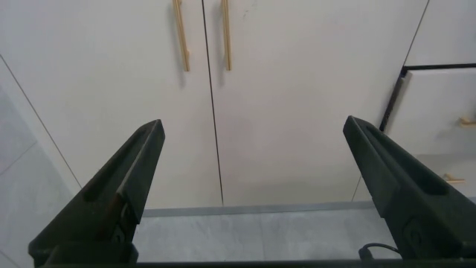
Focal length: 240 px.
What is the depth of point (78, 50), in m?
0.474
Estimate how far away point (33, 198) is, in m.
0.585
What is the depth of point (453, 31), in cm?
46.5
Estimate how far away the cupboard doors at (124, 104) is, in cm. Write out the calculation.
Actual size ~ 40.0 cm
Edges: (33, 104), (211, 104)
Size in pixels = 211 - 33 = 178 px
Distance from the camera = focal length * actual size / size in pixels = 240 * 40.0 / 178 = 53.9 cm
